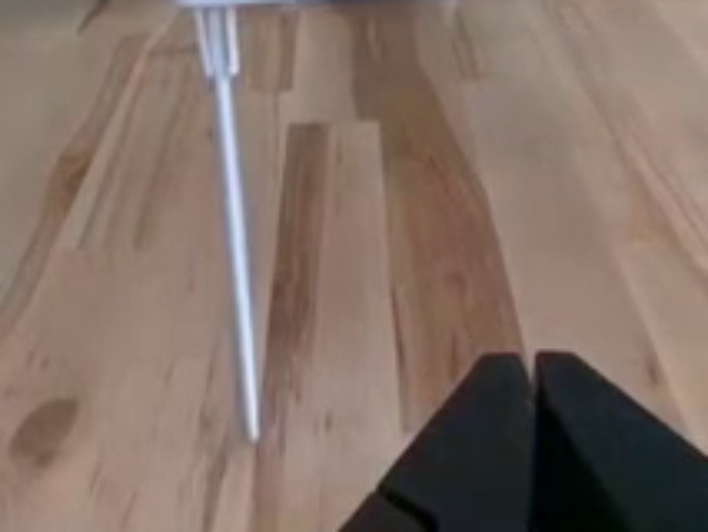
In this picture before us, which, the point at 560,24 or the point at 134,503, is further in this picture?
the point at 560,24

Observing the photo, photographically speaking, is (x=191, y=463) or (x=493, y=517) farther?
(x=191, y=463)

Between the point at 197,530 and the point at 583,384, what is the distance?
22.8 centimetres

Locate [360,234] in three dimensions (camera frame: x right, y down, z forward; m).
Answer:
(0.004, -0.013, 0.439)

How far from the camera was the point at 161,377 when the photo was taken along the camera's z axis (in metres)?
0.36

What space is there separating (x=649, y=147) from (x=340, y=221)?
155 millimetres

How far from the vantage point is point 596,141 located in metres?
0.50

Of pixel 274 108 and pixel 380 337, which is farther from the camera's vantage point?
pixel 274 108

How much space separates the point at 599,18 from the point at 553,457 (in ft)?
1.97

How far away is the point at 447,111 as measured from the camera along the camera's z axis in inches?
21.18

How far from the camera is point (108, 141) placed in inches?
20.61

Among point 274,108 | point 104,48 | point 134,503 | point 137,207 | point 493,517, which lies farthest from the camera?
point 104,48

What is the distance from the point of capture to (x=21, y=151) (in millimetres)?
516

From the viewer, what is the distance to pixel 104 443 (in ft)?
1.11

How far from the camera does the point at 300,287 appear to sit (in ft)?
1.34

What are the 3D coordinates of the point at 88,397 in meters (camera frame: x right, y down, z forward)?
(-0.085, 0.042, 0.358)

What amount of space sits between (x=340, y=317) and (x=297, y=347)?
0.89 inches

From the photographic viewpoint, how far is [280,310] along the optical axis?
0.40 metres

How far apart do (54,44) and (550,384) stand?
23.33 inches

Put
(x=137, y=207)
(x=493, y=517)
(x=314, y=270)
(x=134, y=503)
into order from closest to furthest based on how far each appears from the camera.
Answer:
1. (x=493, y=517)
2. (x=134, y=503)
3. (x=314, y=270)
4. (x=137, y=207)

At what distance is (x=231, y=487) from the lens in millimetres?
320

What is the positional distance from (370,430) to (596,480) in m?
0.26

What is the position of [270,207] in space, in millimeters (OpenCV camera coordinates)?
(-34, -25, 461)
